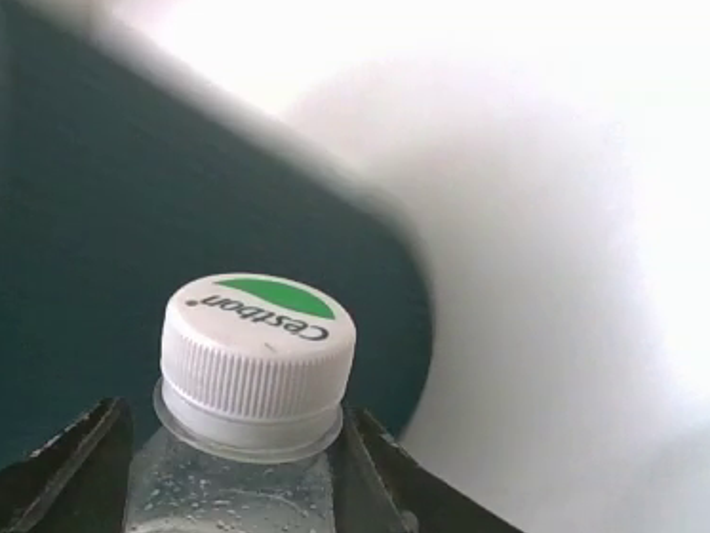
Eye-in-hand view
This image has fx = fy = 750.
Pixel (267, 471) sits 12.2 cm from the camera.
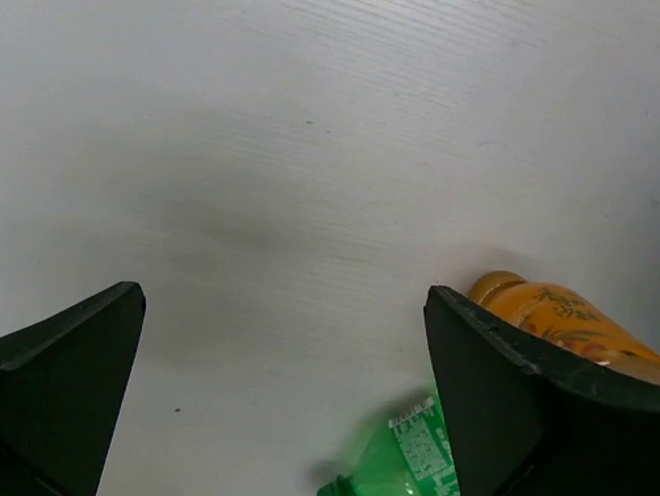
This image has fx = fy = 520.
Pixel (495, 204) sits 30.4 cm from the camera.
